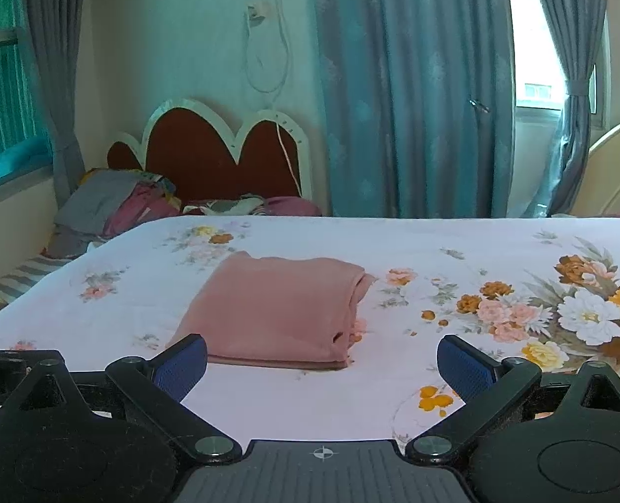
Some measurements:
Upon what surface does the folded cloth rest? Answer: On the floral bedsheet
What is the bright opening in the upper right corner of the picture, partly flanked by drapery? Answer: It is a window.
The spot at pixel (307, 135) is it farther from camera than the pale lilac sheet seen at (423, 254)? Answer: Yes
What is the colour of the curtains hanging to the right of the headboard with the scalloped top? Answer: The curtains are blue-grey.
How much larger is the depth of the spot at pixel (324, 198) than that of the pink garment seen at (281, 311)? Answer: 1.316 meters
